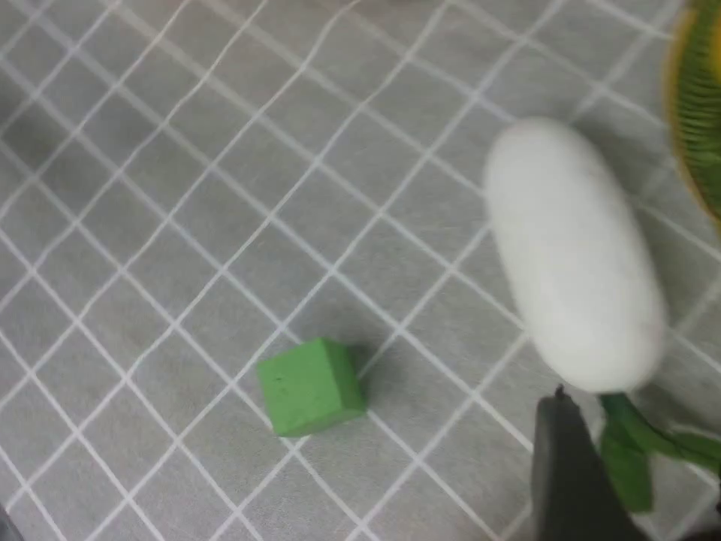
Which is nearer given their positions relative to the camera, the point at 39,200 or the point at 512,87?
the point at 512,87

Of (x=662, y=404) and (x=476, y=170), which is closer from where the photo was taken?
(x=662, y=404)

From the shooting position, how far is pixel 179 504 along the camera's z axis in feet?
1.144

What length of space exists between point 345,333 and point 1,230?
0.248 meters

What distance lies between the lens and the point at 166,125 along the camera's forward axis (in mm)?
429

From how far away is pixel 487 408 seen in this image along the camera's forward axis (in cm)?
31.4

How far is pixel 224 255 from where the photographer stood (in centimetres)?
38.5

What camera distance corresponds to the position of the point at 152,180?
1.372 feet

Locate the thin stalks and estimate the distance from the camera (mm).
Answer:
[623,458], 286 mm

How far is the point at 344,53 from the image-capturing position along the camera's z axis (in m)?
0.402

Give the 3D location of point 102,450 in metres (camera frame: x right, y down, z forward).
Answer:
(-0.139, 0.097, 0.373)

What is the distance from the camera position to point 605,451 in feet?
0.945

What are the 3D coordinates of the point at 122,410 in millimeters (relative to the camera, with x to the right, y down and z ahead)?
(-129, 76, 376)

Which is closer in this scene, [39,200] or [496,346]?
[496,346]

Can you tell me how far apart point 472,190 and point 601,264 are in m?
0.097

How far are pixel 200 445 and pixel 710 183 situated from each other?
0.895ft

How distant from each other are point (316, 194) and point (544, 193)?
0.137m

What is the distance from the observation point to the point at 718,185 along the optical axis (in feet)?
0.951
